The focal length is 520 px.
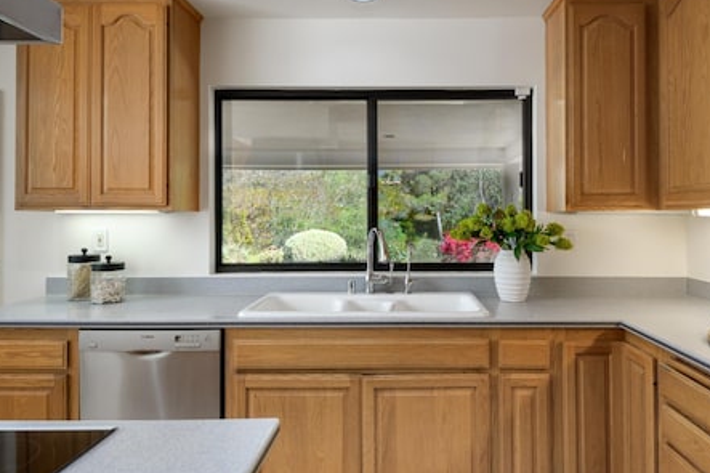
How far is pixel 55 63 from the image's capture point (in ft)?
8.20

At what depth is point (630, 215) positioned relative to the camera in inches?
103

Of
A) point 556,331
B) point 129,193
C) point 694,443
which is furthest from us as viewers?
point 129,193

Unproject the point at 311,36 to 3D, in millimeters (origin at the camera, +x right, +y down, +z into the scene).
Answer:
(-221, -1049, 2731)

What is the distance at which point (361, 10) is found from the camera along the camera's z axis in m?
2.58

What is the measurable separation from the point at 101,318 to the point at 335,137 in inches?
55.5

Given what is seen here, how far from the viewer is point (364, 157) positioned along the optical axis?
2.85 metres

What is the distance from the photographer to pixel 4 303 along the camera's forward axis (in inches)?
113

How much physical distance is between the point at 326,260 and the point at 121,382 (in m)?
1.11

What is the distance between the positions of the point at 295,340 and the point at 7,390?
1.16 m

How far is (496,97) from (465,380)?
1.51 m

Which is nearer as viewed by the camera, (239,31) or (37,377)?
(37,377)

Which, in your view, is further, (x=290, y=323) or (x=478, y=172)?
(x=478, y=172)

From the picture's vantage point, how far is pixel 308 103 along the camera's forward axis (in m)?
2.86

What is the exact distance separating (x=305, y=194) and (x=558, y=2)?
1.59 m

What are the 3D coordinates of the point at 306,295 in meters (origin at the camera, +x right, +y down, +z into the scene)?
(-0.23, 0.29, 2.67)

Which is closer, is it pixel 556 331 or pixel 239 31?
pixel 556 331

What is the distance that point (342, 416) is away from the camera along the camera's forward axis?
7.06ft

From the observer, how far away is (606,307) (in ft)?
7.53

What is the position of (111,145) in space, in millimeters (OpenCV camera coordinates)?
(-1109, -423, 2497)

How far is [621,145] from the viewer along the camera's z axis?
230 centimetres

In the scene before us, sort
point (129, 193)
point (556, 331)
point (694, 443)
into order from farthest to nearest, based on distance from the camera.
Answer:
point (129, 193)
point (556, 331)
point (694, 443)

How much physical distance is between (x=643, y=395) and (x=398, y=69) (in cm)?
187
